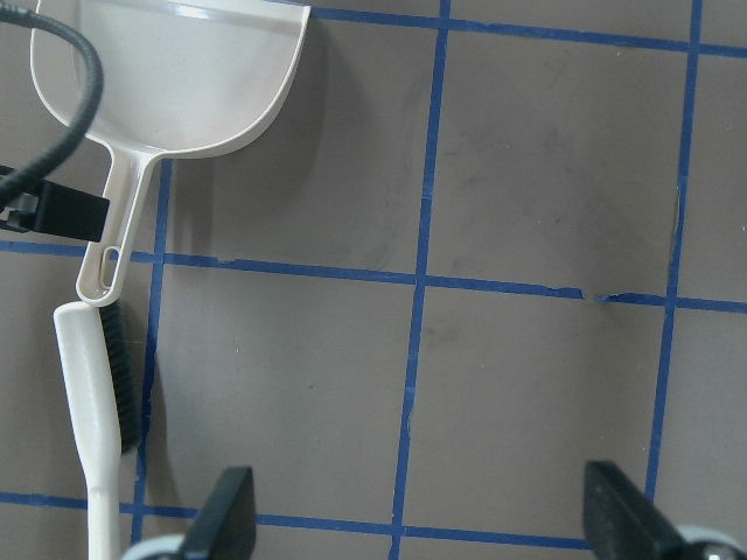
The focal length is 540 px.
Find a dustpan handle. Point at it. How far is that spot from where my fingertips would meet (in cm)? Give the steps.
Where the fingertips would meet: at (416, 479), depth ≈ 16.0 cm
Dustpan handle: at (107, 257), depth ≈ 45.4 cm
Ahead = object depth − fingertip depth = 45.4 − 16.0 = 29.4 cm
Right of the fingertips ≈ -24.0 cm
Down from the fingertips ≈ -7.6 cm
Straight-line distance = √(ahead² + right² + down²) = √(29.4² + (-24.0)² + (-7.6)²) = 38.7 cm
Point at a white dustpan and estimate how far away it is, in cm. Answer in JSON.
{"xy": [199, 70], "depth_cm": 49.9}
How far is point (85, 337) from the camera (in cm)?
44.3
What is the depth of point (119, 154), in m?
0.444
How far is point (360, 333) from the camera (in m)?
0.507
